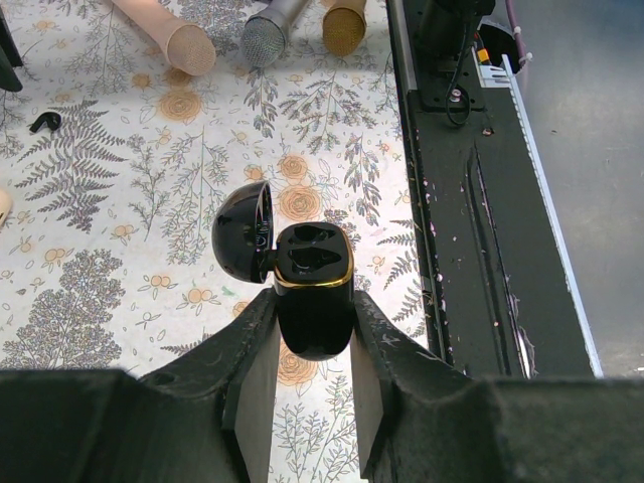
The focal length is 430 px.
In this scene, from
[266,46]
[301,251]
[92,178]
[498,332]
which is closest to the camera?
[301,251]

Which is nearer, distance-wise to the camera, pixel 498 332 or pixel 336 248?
pixel 336 248

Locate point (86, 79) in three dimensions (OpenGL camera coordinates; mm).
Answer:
(-253, 173, -461)

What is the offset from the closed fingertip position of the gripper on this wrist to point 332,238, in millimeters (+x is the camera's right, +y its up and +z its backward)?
(6, 21, 16)

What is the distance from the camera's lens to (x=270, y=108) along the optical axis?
1.516 feet

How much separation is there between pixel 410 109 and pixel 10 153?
409mm

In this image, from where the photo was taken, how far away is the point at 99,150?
42.4 centimetres

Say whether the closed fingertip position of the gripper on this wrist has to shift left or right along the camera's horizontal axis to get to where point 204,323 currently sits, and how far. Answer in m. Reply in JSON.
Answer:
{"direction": "left", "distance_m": 0.094}

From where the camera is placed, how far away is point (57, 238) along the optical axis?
0.380m

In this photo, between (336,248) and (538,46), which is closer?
(336,248)

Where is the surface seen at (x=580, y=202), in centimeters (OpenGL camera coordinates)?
(26.0, 3.9, -43.4)

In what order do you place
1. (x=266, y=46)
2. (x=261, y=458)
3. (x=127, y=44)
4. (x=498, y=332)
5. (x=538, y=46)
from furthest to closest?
(x=538, y=46), (x=127, y=44), (x=266, y=46), (x=498, y=332), (x=261, y=458)

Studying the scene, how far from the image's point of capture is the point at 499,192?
0.430m

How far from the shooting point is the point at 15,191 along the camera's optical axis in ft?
1.303

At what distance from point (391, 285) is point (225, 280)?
14.5 centimetres

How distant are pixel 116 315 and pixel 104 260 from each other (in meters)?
0.053

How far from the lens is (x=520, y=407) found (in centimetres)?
3.2

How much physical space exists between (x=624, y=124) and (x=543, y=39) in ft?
0.480

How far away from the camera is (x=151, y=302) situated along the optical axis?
361 millimetres

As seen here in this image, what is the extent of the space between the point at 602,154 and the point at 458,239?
20.5cm

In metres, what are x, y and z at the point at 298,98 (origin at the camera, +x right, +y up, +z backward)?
(-0.026, 0.155, -0.470)

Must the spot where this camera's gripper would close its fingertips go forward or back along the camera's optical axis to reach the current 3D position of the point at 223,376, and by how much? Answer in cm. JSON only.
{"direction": "back", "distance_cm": 7.3}

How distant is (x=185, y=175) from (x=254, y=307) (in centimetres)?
32.5

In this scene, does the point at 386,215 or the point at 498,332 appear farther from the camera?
the point at 386,215

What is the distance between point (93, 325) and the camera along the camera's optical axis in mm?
349

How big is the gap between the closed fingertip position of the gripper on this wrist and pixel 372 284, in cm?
23.9

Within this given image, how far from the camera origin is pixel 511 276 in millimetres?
391
